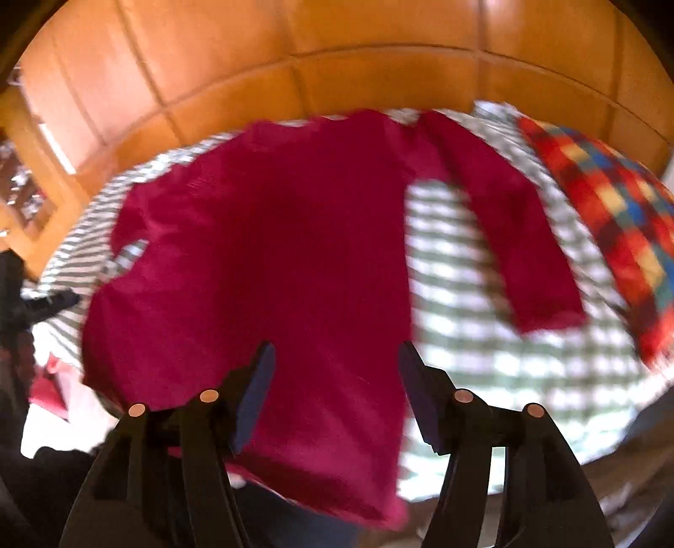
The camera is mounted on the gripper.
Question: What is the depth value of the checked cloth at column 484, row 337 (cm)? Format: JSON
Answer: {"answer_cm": 18.6}

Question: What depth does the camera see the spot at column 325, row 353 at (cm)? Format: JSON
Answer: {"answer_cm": 20.4}

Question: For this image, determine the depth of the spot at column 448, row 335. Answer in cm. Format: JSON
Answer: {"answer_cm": 19.5}

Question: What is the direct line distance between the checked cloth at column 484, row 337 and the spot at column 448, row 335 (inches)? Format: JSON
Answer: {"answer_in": 1.2}

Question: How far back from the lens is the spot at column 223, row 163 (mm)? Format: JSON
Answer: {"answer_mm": 383}

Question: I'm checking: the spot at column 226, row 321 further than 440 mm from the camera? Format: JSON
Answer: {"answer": false}

